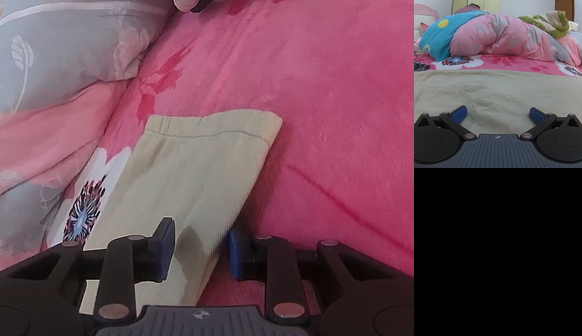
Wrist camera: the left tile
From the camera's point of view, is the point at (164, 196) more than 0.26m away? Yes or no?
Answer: No
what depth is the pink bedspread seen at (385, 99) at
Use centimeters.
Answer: Depth: 10.6cm.
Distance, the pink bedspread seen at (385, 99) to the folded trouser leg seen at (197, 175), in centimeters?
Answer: About 10.3cm.
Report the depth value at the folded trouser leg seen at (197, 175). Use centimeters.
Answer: 16.3cm.
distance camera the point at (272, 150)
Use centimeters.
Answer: 14.9cm.
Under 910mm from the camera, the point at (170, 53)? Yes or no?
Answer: Yes
